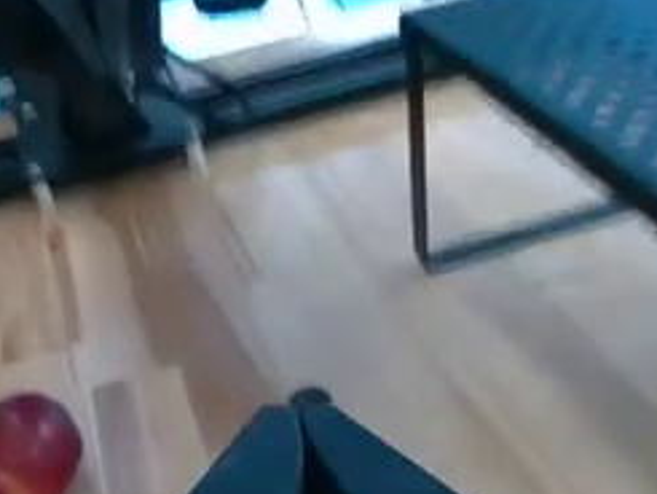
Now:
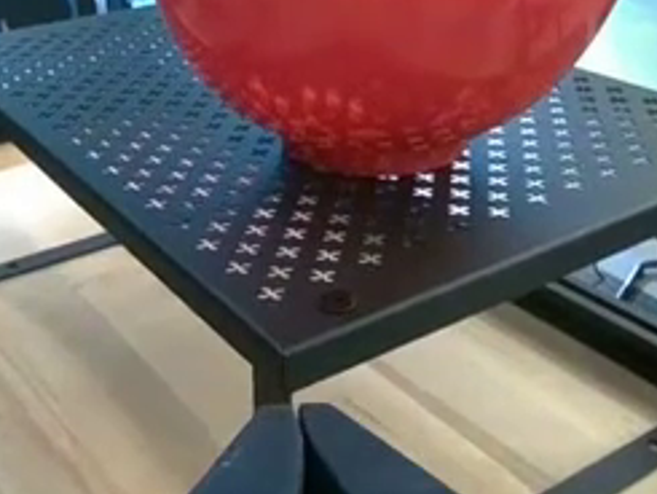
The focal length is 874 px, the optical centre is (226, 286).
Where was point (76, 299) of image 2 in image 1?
[542, 303]
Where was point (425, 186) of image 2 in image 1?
out of view
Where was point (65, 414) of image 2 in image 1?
[556, 458]
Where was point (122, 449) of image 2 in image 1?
out of view
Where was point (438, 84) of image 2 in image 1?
out of view
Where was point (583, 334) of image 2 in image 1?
out of view
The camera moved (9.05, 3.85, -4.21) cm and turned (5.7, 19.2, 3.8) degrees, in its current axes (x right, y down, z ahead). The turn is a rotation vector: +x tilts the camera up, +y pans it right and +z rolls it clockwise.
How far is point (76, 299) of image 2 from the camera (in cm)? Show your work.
Match in image 1: (542, 303)
Lens distortion: small
Corrected for the turn = (542, 303) rotated by (-5.7, -19.2, -3.8) degrees = (240, 377)
Shift in x = 240 - 76 = 164 px
Pixels from centre = 240 - 226 = 14 px
Depth = (focal length * move right - pixels from centre * move ahead) / shift = (874 * 9.05 - 14 * (-4.21)) / 164 = (7909.7 - (-58.94)) / 164 = 7968.64 / 164 = 48.6 cm
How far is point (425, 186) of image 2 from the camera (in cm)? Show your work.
Match in image 1: out of view, so can't triangulate
Depth by eye ≈ 27.5 cm
